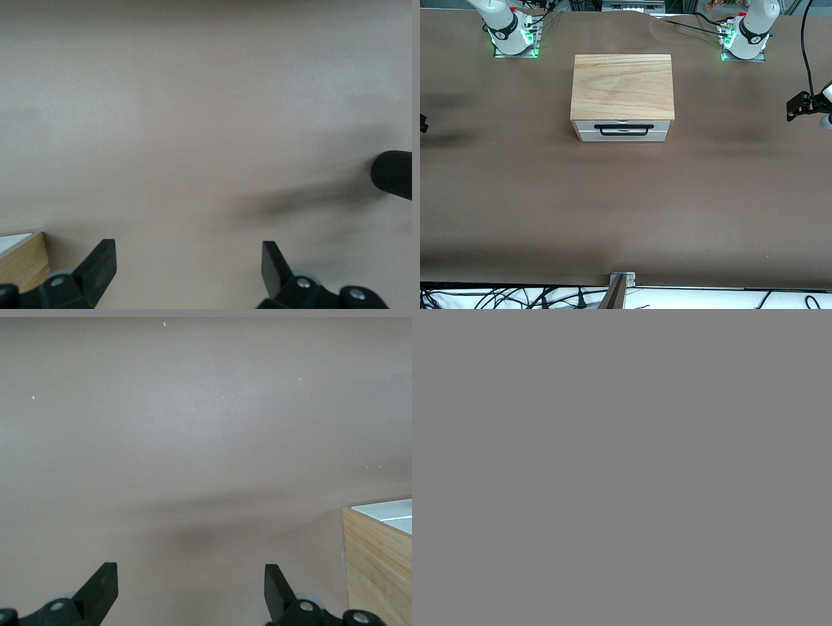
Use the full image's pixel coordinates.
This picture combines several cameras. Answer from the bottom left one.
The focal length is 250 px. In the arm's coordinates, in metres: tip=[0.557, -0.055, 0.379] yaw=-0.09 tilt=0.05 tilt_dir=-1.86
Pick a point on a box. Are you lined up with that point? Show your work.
Box: pixel (379, 559)
Spot straight below the gripper: (205, 477)
Gap right in the picture ≈ 0.319 m
Gap up in the picture ≈ -0.142 m
Picture right, in the arm's axes = (cos(yaw), sin(yaw)) = (cos(-0.09), sin(-0.09)) = (0.996, -0.090)
Picture up, in the arm's axes = (-sin(yaw), cos(yaw)) = (0.090, 0.996)
Move = gap right × picture right + gap up × picture up = 0.319 × (0.996, -0.090) + (-0.142) × (0.090, 0.996) = (0.305, -0.170) m
Target = tip + move = (0.557, -0.055) + (0.305, -0.170) = (0.862, -0.225) m
Length of the move = √(0.305² + (-0.170)²) = 0.349 m
Lined up (within 0.02 m)? 0.349 ≥ 0.02, so no
